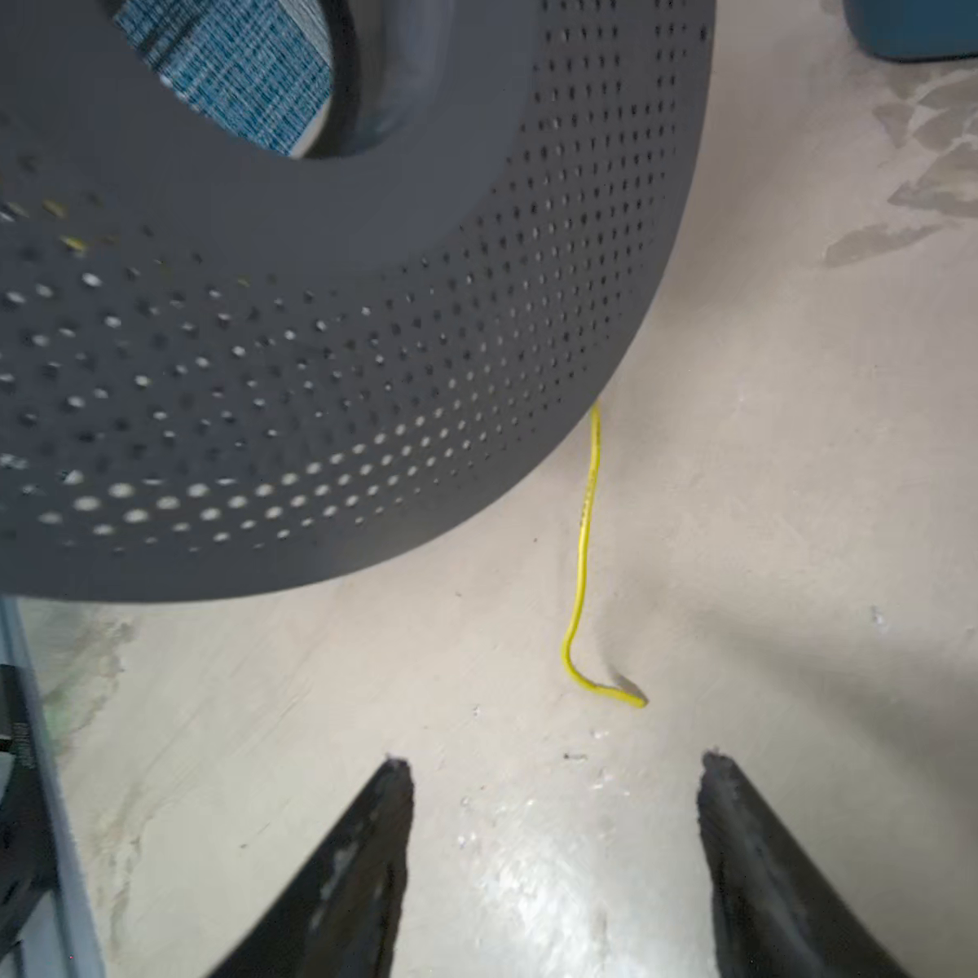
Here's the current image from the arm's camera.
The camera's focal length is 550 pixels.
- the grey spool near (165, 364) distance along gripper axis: 0.9 inches
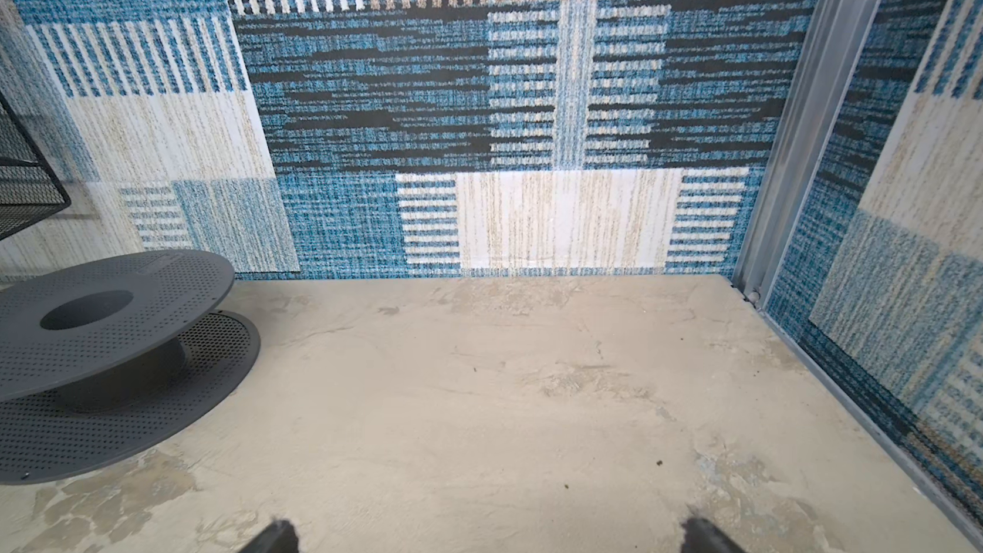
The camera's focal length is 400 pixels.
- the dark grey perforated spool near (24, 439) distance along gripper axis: 6.3 inches
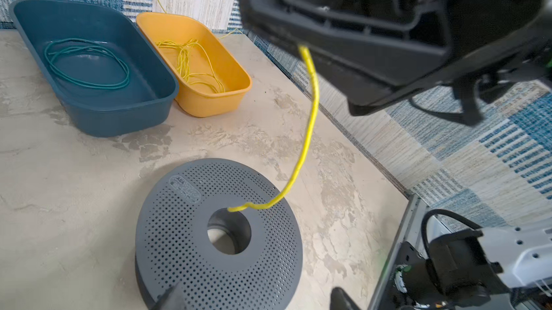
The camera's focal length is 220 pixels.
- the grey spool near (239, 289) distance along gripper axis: 3.7 inches
